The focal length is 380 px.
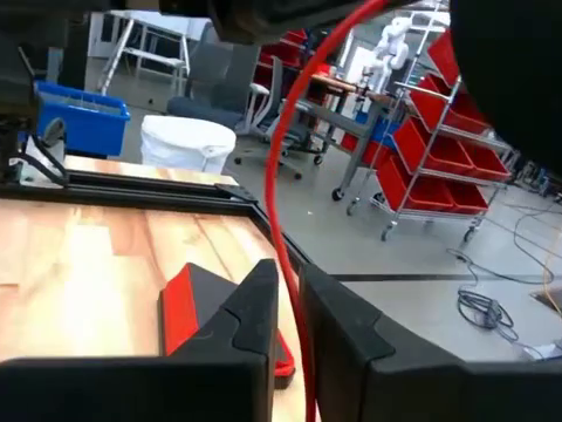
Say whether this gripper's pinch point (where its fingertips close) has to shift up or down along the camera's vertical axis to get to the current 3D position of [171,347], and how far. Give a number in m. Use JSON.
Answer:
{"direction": "down", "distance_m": 0.090}

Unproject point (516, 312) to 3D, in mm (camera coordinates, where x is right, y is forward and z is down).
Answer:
(1531, 2563, 660)

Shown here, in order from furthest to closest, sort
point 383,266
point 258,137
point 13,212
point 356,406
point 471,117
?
1. point 258,137
2. point 471,117
3. point 383,266
4. point 13,212
5. point 356,406

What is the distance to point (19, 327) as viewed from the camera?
284mm

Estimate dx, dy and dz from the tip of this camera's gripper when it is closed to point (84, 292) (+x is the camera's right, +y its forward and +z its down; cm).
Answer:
(-18.8, 23.4, 5.8)

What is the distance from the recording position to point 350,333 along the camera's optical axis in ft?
0.222

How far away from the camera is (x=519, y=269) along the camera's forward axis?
3.259m

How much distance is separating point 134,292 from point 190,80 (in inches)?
112.22

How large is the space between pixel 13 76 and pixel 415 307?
7.251ft

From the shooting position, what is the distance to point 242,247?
529mm

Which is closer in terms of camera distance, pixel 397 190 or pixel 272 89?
pixel 397 190

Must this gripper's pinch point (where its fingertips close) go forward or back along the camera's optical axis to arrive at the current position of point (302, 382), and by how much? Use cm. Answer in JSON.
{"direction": "forward", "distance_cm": 22.6}

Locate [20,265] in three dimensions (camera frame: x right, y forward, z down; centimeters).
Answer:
(-25.2, 34.6, 5.3)

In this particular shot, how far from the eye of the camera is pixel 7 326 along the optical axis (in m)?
0.281

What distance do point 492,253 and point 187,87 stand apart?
295.2 centimetres

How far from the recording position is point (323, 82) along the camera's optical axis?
3.801 m

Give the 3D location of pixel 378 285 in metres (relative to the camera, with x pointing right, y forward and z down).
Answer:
(0.580, 2.311, 0.445)

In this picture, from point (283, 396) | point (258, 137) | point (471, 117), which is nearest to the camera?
point (283, 396)

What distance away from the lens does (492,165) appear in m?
3.403

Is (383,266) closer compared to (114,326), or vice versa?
(114,326)

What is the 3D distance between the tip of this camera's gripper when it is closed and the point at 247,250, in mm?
421

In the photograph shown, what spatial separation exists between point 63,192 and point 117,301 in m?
0.210

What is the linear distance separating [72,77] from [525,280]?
363.1 cm

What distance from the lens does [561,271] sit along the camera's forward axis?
3503 mm

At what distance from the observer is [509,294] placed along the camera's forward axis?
2.792 meters

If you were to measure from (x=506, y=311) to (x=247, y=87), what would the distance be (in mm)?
2349

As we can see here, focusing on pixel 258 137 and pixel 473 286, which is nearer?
pixel 473 286
